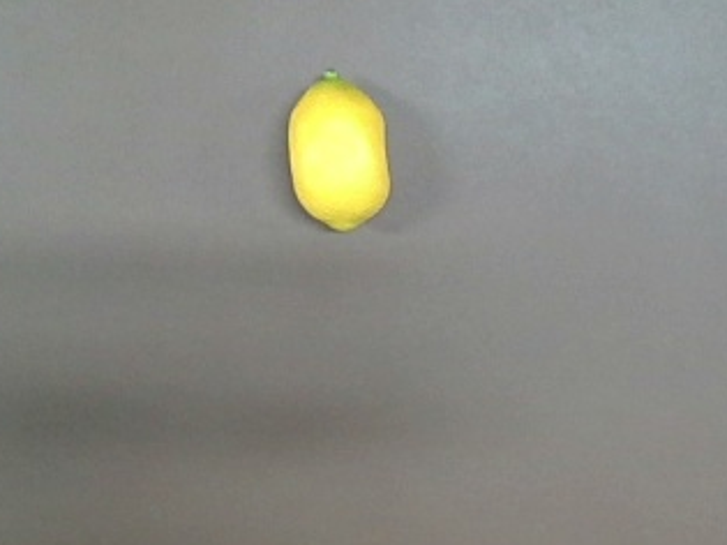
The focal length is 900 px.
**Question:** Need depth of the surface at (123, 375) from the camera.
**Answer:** Around 0.612 m.

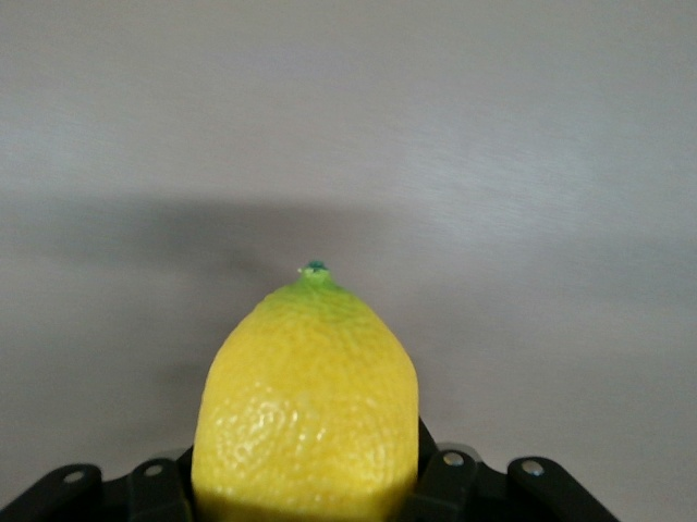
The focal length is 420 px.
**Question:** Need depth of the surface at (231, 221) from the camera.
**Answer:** Around 0.199 m.

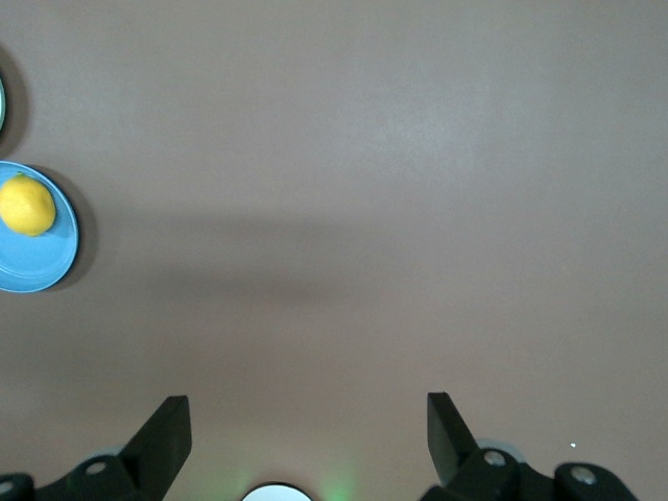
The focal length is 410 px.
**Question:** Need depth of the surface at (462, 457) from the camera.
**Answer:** Around 0.112 m.

